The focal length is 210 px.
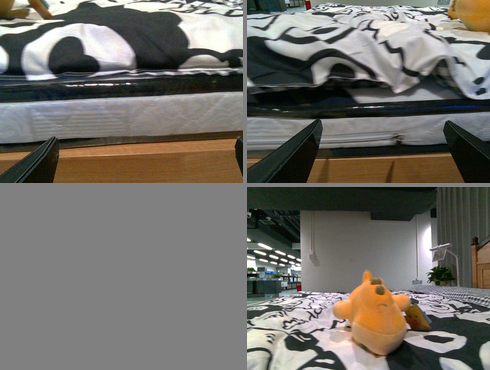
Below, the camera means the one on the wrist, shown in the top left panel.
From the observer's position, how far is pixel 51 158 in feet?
0.295

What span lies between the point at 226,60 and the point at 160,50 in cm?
7.2

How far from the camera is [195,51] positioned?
22.0 cm

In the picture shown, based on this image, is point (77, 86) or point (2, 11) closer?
point (77, 86)

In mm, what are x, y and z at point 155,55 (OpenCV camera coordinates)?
(36, -38, 222)

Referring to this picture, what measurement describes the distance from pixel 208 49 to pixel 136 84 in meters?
0.087

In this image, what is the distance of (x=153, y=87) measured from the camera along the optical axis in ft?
0.731

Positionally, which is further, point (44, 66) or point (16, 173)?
point (44, 66)

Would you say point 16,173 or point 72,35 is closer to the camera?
point 16,173

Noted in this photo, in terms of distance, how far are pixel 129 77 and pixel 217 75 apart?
0.097 meters

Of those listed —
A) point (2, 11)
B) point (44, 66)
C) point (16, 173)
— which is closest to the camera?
point (16, 173)

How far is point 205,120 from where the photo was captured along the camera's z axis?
0.244 metres

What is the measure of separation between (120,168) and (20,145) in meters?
0.122

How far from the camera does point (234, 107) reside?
236 millimetres

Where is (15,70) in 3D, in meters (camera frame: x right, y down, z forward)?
(-0.109, -0.022, 0.217)

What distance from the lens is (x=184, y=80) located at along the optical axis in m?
0.223

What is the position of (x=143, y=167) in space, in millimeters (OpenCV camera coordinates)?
(26, 92, 246)

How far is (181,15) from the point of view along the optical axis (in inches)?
10.74

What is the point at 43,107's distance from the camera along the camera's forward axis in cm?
22.3

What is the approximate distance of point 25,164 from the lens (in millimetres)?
77

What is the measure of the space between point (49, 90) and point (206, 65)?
0.556 feet

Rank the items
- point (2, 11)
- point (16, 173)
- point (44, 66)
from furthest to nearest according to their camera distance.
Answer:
point (2, 11) > point (44, 66) > point (16, 173)

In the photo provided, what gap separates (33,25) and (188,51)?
0.195m
